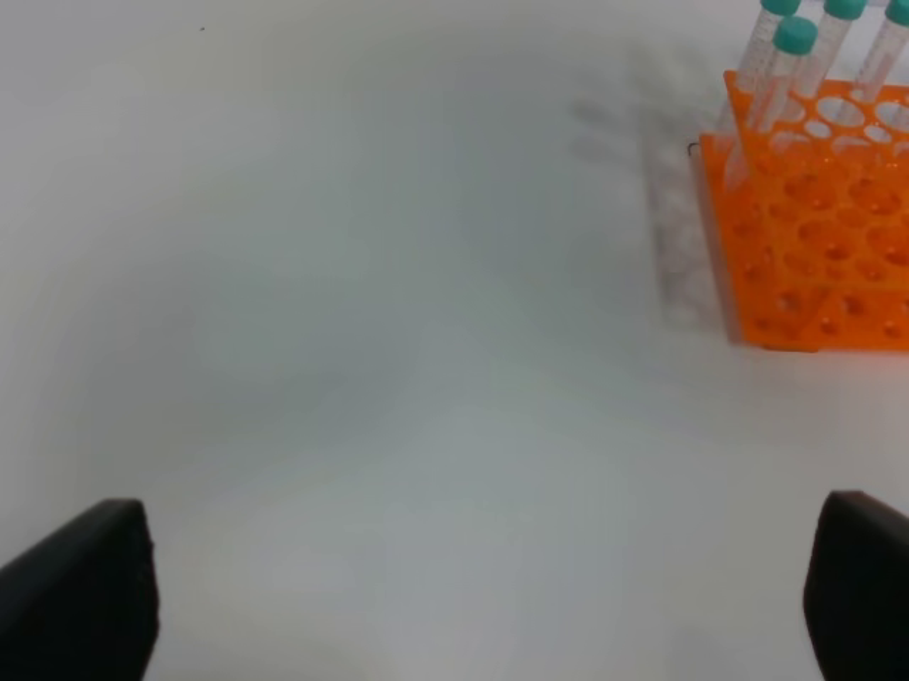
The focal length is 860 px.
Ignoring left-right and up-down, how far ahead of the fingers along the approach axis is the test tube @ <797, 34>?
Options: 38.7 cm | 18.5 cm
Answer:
38.7 cm
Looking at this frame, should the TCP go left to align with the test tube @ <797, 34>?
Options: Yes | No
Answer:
No
